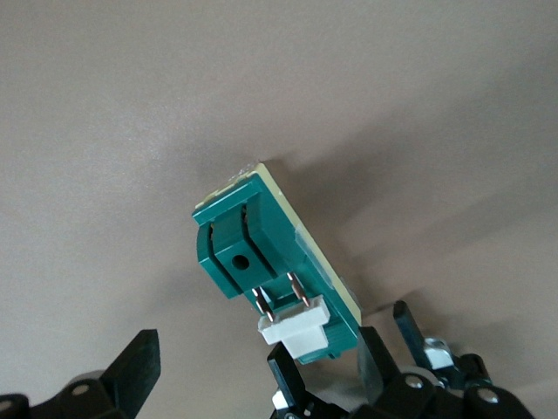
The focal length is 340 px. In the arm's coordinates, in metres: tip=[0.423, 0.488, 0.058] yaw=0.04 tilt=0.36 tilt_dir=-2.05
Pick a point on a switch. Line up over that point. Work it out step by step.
Switch: pixel (254, 245)
Spot straight below the gripper: (266, 308)
Gap right in the picture ≈ -0.003 m
Gap up in the picture ≈ 0.041 m
Picture right, in the arm's axes = (cos(yaw), sin(yaw)) = (cos(0.04), sin(0.04)) = (0.999, 0.040)
Picture up, in the arm's axes = (-sin(yaw), cos(yaw)) = (-0.040, 0.999)
Move = gap right × picture right + gap up × picture up = -0.003 × (0.999, 0.040) + 0.041 × (-0.040, 0.999) = (-0.005, 0.041) m
New position = tip + move = (0.423, 0.488) + (-0.005, 0.041) = (0.418, 0.529) m
Distance to move = √((-0.005)² + 0.041²) = 0.041 m
Lined up before moving (within 0.02 m)? 0.041 ≥ 0.02, so no
